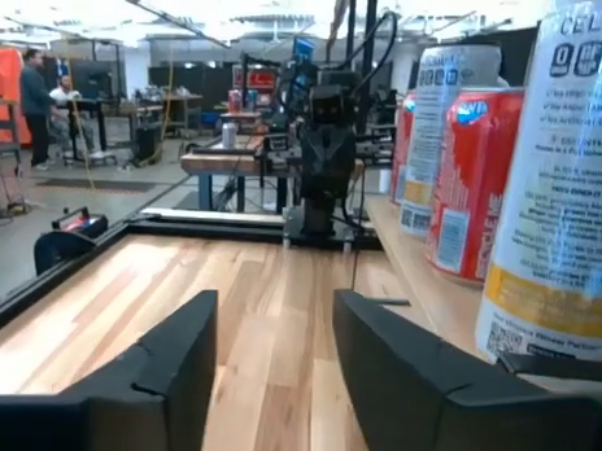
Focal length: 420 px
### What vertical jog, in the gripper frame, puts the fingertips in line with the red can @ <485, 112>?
up: 41 millimeters

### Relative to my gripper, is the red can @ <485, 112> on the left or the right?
right

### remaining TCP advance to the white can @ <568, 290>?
46 millimeters

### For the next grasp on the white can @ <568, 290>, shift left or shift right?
right

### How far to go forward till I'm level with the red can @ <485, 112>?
153 millimeters

